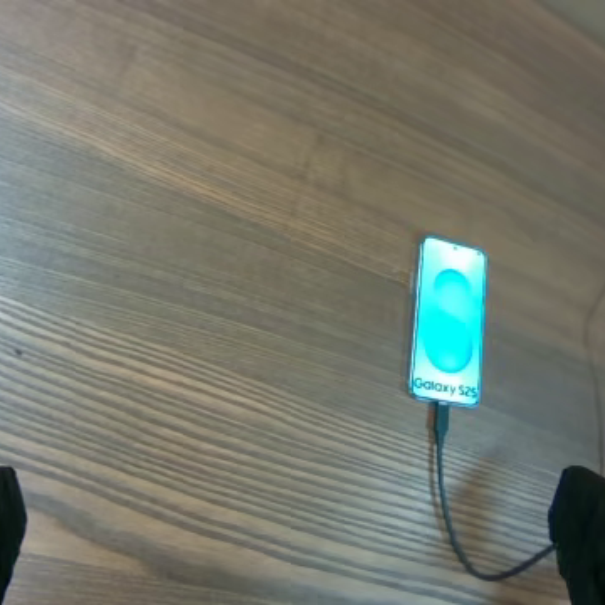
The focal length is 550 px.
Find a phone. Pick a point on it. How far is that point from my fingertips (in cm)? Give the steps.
Where the fingertips would meet: at (286, 496), depth: about 9.5 cm
Phone: at (452, 263), depth: about 49.3 cm
Forward = object depth - fingertip depth = 49.3 - 9.5 = 39.8 cm
Right of the fingertips: about 14.6 cm
Down from the fingertips: about -7.1 cm
Distance = sqrt(forward^2 + right^2 + down^2) = sqrt(39.8^2 + 14.6^2 + (-7.1)^2) = 43.0 cm
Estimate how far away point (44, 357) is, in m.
0.37
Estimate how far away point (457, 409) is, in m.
0.48
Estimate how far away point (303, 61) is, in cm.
48.3
